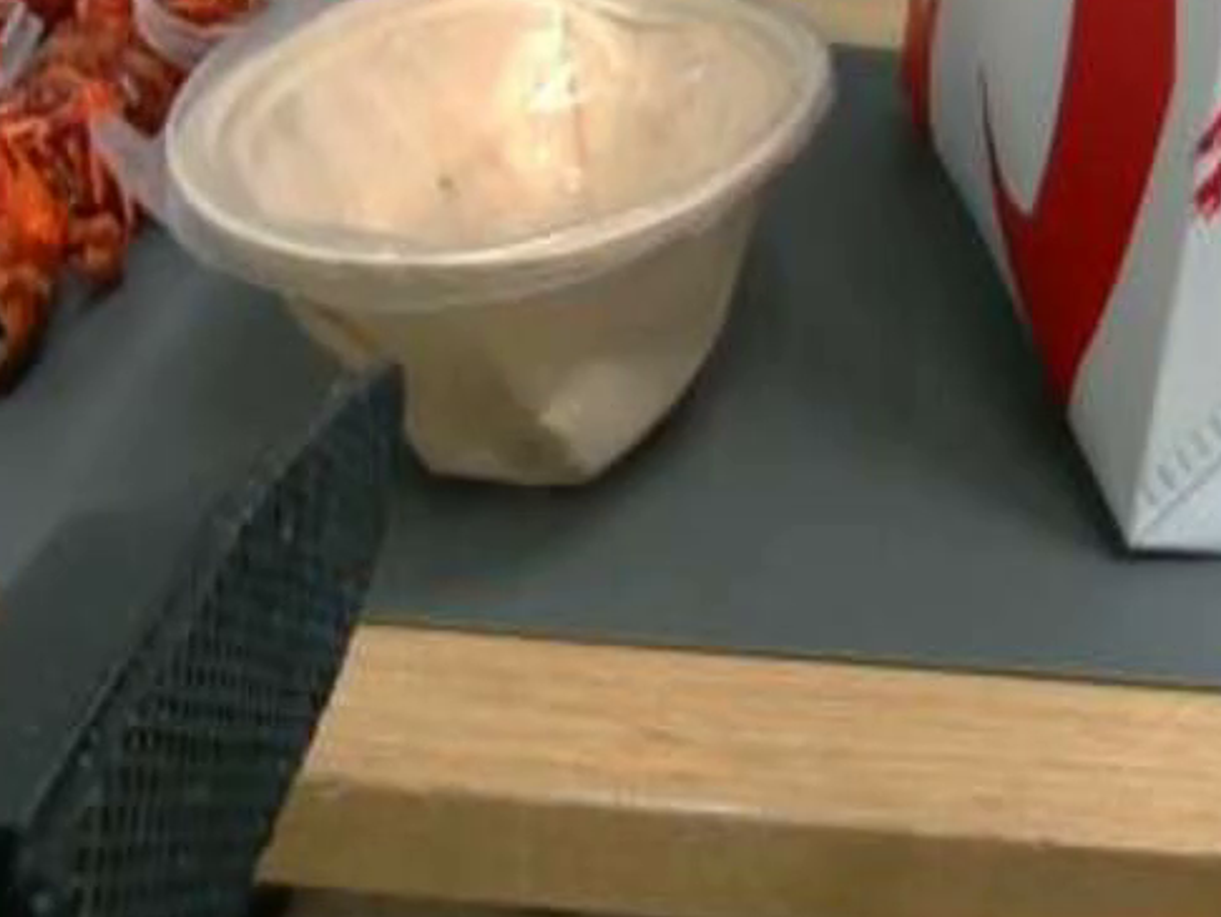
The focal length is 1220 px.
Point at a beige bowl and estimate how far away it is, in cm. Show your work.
Position in the image: (493, 172)
Opposite edges: (349, 1), (714, 335)
Size in pixels = √((714 − 349)² + (335 − 1)²) = 495 px
Actual size ≈ 13.9 cm
Depth = focal length × actual size / size in pixels = 1220 × 13.9 / 495 = 34.3 cm
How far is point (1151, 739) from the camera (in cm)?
24.5
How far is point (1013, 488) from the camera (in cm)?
31.1
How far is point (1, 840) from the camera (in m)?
0.068
